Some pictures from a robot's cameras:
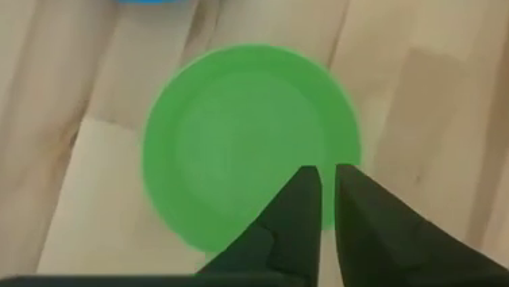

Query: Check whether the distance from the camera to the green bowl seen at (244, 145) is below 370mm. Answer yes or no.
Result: Yes
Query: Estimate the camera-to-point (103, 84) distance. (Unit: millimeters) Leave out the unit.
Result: 272
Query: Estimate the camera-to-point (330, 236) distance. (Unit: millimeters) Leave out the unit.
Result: 288
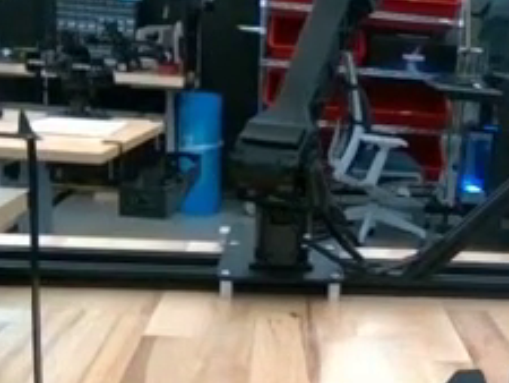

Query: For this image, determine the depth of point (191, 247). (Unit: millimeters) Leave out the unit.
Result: 879
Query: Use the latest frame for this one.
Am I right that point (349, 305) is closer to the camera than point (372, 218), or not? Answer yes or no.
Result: Yes
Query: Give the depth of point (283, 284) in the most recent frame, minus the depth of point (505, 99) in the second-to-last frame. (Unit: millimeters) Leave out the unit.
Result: 474
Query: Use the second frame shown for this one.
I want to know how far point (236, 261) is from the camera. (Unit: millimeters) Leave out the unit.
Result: 792
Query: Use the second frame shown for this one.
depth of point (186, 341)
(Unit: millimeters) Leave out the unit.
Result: 646
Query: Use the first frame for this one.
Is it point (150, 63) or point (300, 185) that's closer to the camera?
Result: point (300, 185)
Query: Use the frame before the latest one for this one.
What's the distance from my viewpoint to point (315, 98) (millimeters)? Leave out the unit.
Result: 268
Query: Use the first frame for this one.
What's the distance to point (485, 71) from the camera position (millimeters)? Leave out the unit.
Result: 282
